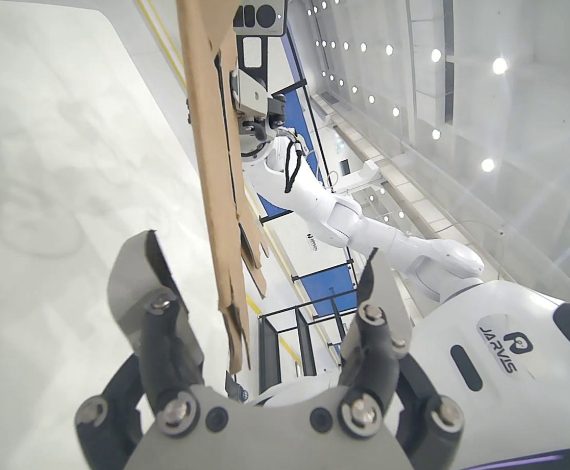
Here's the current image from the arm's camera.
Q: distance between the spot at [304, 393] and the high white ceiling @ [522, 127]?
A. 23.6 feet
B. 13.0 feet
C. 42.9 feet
B
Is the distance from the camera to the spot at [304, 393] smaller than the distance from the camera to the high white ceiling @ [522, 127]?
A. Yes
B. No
A
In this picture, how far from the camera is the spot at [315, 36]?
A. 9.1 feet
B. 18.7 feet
B
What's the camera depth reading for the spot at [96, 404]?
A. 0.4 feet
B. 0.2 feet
B
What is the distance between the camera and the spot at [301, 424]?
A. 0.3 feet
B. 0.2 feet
B
